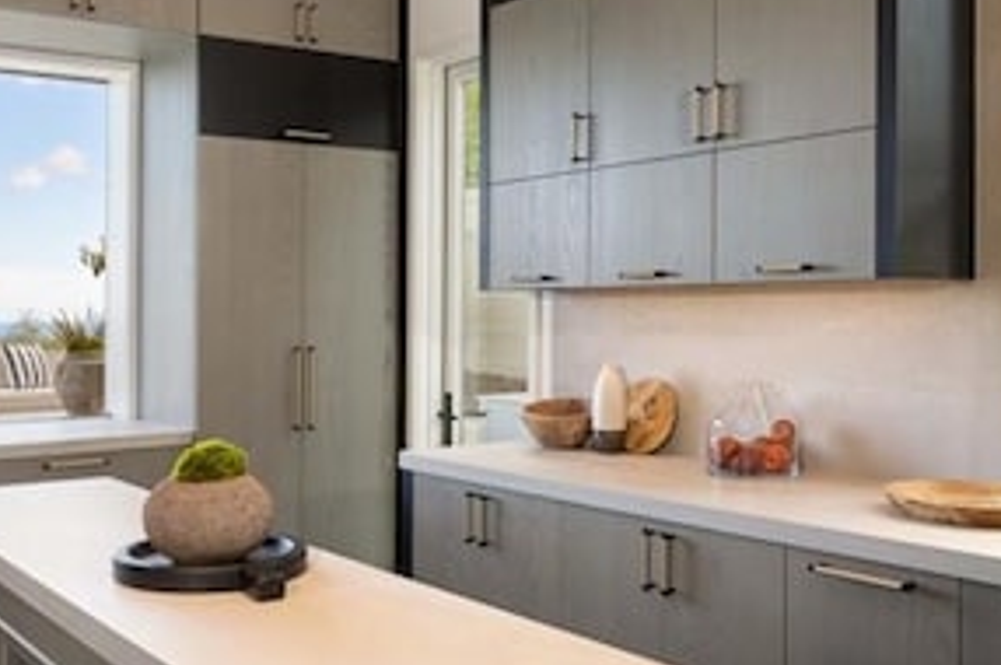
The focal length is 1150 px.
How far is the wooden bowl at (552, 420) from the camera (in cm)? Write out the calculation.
Edges: (523, 423), (590, 423)
Actual size ≈ 20.5 cm
Size in pixels = 590 − 523 = 67 px
Distance from the camera = focal length × actual size ÷ size in pixels = 1150 × 20.5 ÷ 67 = 351.9 cm
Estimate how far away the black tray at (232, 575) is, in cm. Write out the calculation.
Edges: (113, 567), (306, 567)
Actual size ≈ 30.1 cm
Size in pixels = 306 − 113 = 193 px
Distance from the camera = focal length × actual size ÷ size in pixels = 1150 × 30.1 ÷ 193 = 179.4 cm
